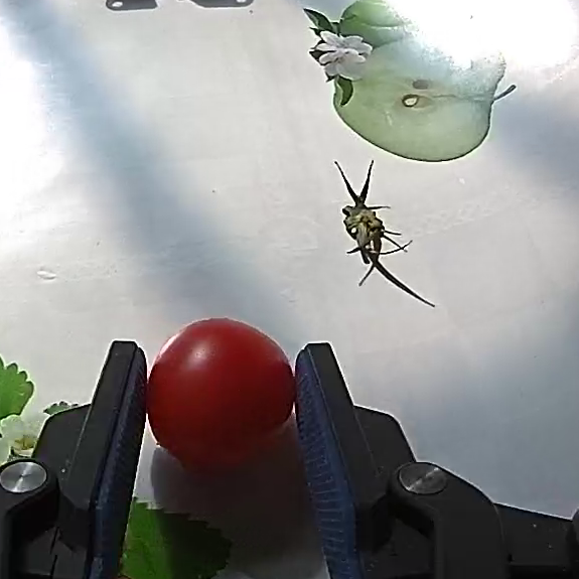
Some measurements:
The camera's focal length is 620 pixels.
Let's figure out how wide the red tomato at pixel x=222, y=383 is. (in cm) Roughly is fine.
Around 3 cm, I'd say.
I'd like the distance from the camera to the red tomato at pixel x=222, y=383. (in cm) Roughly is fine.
The camera is 11 cm from the red tomato at pixel x=222, y=383.
